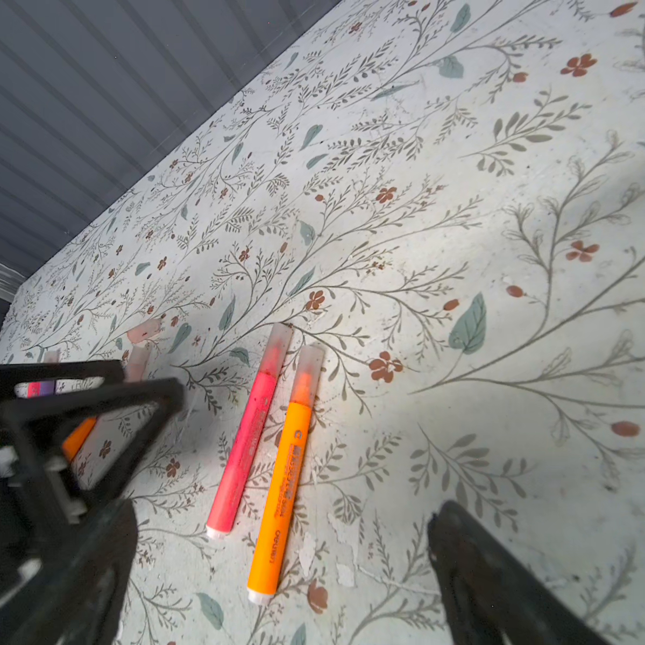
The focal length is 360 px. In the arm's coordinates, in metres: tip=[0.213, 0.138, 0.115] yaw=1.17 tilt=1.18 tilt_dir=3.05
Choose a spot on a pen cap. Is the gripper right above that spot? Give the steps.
Pen cap: at (311, 355)
Where the gripper would land: (415, 546)
Offset right in the image ≈ -0.042 m
Offset up in the image ≈ 0.101 m
Image right, in the arm's axes = (cos(yaw), sin(yaw)) = (cos(1.17), sin(1.17)) = (0.390, 0.921)
Image up, in the arm's axes = (-sin(yaw), cos(yaw)) = (-0.921, 0.390)
Move = offset right * image right + offset up * image up = -0.042 * (0.390, 0.921) + 0.101 * (-0.921, 0.390) = (-0.109, 0.001) m
Target = tip + move = (0.213, 0.138) + (-0.109, 0.001) = (0.104, 0.139) m
Distance to move = sqrt((-0.109)^2 + 0.001^2) = 0.109 m
Lined up (within 0.02 m)? 0.109 >= 0.02, so no
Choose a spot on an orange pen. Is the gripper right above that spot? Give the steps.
Orange pen: at (265, 572)
Where the gripper would land: (415, 546)
Offset right in the image ≈ -0.078 m
Offset up in the image ≈ -0.008 m
Image right, in the arm's axes = (cos(yaw), sin(yaw)) = (cos(1.17), sin(1.17)) = (0.390, 0.921)
Image up, in the arm's axes = (-sin(yaw), cos(yaw)) = (-0.921, 0.390)
Move = offset right * image right + offset up * image up = -0.078 * (0.390, 0.921) + (-0.008) * (-0.921, 0.390) = (-0.023, -0.075) m
Target = tip + move = (0.213, 0.138) + (-0.023, -0.075) = (0.190, 0.063) m
Distance to move = sqrt((-0.023)^2 + (-0.075)^2) = 0.078 m
Lined up (within 0.02 m)? 0.078 >= 0.02, so no
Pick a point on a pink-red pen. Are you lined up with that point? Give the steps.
Pink-red pen: at (250, 429)
Where the gripper would land: (415, 546)
Offset right in the image ≈ -0.092 m
Offset up in the image ≈ 0.066 m
Image right, in the arm's axes = (cos(yaw), sin(yaw)) = (cos(1.17), sin(1.17)) = (0.390, 0.921)
Image up, in the arm's axes = (-sin(yaw), cos(yaw)) = (-0.921, 0.390)
Move = offset right * image right + offset up * image up = -0.092 * (0.390, 0.921) + 0.066 * (-0.921, 0.390) = (-0.097, -0.059) m
Target = tip + move = (0.213, 0.138) + (-0.097, -0.059) = (0.116, 0.079) m
Distance to move = sqrt((-0.097)^2 + (-0.059)^2) = 0.114 m
Lined up (within 0.02 m)? 0.114 >= 0.02, so no
